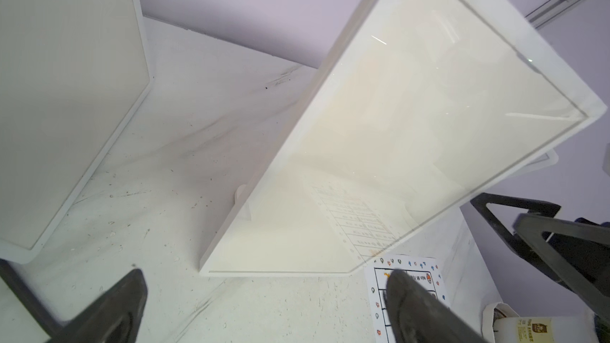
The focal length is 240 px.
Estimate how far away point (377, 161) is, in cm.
18.2
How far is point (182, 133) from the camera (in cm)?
32.9
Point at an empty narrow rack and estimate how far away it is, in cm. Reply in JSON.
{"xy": [415, 114], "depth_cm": 15.4}
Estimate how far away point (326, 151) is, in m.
0.165
